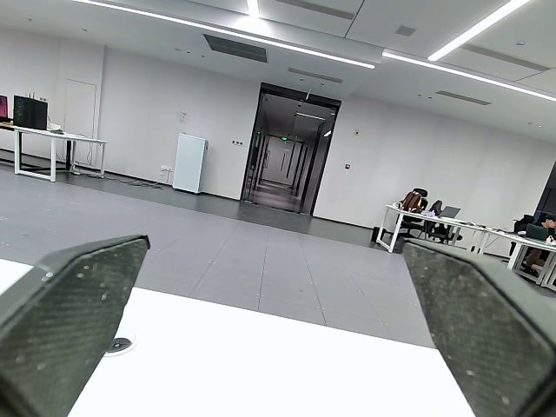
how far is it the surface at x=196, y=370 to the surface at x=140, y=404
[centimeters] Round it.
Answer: 7
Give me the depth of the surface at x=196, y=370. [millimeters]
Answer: 330
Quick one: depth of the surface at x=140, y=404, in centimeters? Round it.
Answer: 27
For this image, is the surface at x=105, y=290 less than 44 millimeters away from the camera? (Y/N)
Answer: N
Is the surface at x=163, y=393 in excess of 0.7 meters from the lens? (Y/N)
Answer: N
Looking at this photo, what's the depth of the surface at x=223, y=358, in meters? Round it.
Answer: 0.36
